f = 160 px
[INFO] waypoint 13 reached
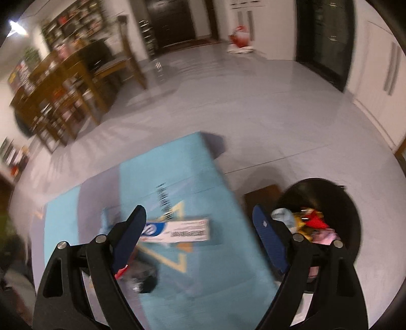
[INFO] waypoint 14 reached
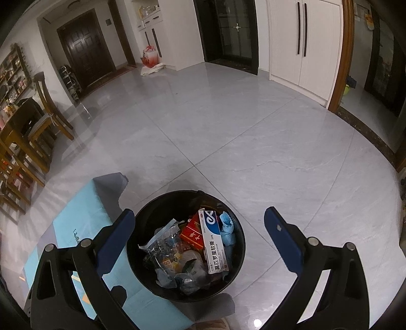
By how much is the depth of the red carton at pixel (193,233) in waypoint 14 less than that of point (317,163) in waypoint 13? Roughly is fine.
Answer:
34 cm
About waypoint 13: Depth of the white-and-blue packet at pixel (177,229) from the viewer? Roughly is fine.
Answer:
around 27 cm
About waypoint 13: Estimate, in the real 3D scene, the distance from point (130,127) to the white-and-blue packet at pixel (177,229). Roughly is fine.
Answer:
around 107 cm
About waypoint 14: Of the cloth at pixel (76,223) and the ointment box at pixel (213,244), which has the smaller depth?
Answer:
the ointment box
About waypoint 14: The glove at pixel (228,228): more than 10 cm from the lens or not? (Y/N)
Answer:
Y
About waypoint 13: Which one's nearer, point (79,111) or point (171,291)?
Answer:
point (171,291)
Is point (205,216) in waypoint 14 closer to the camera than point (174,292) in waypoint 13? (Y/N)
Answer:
N
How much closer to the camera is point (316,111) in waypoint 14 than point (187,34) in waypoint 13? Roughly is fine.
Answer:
210 cm
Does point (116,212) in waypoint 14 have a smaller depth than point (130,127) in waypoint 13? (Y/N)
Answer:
Y
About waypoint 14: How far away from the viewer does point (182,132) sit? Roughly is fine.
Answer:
around 100 cm
